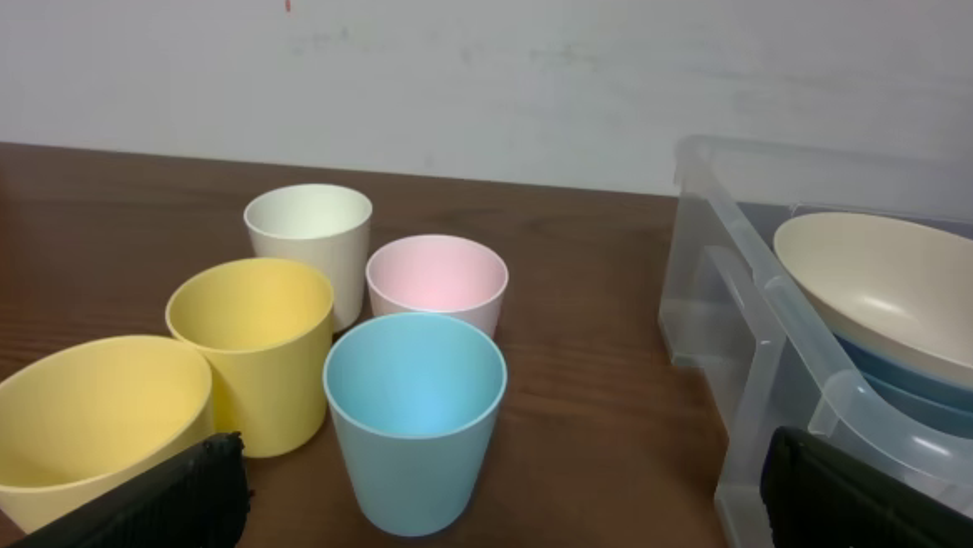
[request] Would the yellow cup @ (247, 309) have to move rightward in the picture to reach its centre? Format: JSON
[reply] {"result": "yes"}
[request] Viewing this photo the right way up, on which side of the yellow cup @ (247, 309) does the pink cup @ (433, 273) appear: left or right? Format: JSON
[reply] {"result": "right"}
